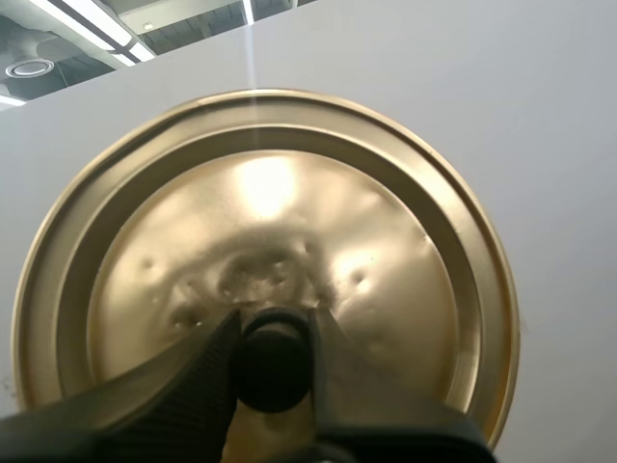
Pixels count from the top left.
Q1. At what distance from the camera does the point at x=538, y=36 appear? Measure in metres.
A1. 0.301 m

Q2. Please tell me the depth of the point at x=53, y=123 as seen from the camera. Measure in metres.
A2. 0.278 m

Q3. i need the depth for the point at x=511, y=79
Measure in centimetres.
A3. 29.5 cm

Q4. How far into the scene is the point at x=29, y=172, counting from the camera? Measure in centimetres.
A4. 27.5 cm

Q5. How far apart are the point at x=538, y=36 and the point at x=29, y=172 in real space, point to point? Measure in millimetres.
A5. 410 mm

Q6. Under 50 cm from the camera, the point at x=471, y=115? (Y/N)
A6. Y

